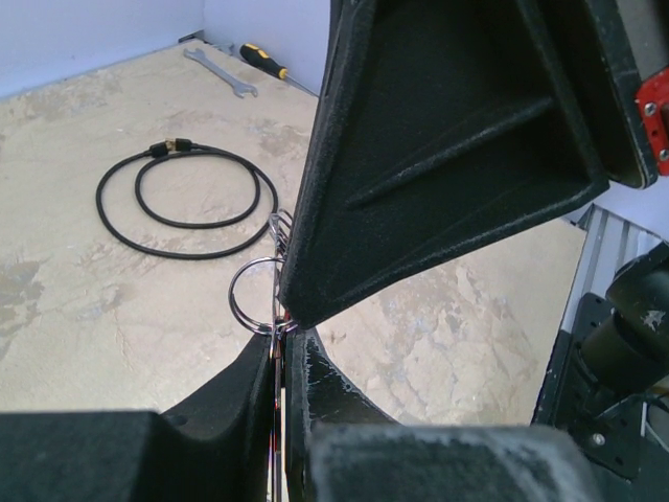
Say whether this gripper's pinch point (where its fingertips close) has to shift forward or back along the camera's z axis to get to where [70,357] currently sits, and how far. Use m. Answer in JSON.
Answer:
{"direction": "forward", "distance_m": 0.193}

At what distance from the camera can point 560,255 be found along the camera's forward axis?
1.870 feet

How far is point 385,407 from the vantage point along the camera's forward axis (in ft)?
1.22

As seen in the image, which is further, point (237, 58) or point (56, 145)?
point (237, 58)

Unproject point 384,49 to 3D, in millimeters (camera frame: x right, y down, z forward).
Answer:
(10, -42, 95)

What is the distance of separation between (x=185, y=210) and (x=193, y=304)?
0.13 metres

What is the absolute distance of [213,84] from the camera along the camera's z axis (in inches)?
27.13

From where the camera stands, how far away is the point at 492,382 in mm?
414

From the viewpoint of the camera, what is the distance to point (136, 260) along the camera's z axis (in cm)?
41.9

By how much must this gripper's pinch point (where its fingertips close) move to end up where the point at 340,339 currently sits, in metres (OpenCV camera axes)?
(0.020, 0.055, 0.262)

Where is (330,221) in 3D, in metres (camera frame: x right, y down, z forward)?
(-0.001, -0.007, 0.109)

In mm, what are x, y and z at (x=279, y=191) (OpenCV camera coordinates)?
(-66, -71, 537)

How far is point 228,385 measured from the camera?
90 mm

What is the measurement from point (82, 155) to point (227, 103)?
228 mm

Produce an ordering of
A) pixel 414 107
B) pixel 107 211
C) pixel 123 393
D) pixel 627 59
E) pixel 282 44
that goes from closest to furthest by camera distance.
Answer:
pixel 627 59, pixel 414 107, pixel 123 393, pixel 107 211, pixel 282 44

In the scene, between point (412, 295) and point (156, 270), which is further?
point (412, 295)

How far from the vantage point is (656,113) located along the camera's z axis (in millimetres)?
84

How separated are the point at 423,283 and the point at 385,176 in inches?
15.36

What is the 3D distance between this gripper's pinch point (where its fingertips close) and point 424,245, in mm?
58

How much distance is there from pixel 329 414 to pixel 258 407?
0.044 ft

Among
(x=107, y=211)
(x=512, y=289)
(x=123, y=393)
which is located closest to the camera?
(x=123, y=393)

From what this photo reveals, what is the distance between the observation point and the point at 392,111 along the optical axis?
100mm

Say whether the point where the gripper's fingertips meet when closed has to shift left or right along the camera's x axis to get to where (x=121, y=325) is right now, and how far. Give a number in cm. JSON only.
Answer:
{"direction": "left", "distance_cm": 16.5}

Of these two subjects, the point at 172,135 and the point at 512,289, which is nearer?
the point at 512,289

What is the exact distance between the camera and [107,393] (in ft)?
1.08

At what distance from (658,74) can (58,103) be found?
666 mm

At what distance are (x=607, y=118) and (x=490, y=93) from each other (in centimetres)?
2.4
